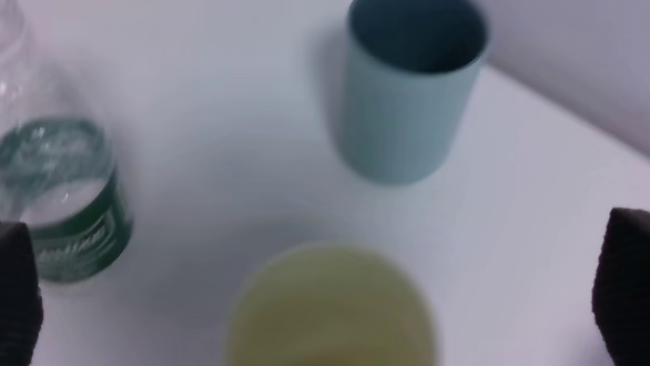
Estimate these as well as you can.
* **the blue cup lateral displacement from the gripper axis:** right: 2.6 in
* **forward fingertip travel left to the blue cup:** 11.3 in
